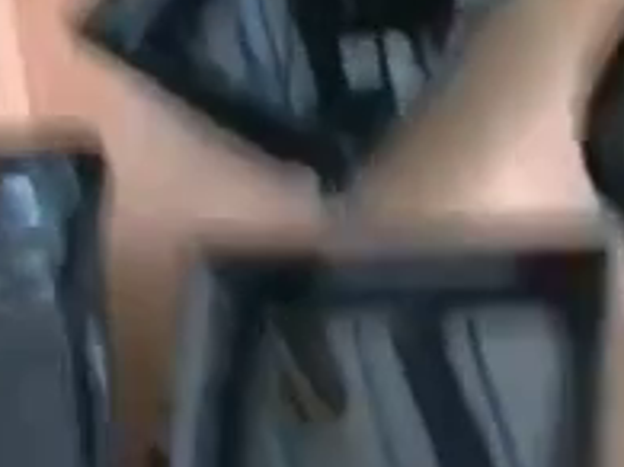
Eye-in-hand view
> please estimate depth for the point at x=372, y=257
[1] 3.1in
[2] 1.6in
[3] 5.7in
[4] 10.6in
[3]
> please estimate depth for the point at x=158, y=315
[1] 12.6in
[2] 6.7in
[2]
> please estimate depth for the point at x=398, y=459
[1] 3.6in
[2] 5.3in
[2]
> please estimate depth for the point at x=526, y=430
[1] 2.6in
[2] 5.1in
[2]
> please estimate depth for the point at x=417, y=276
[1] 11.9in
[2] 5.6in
[2]
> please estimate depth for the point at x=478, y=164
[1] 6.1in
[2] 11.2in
[1]
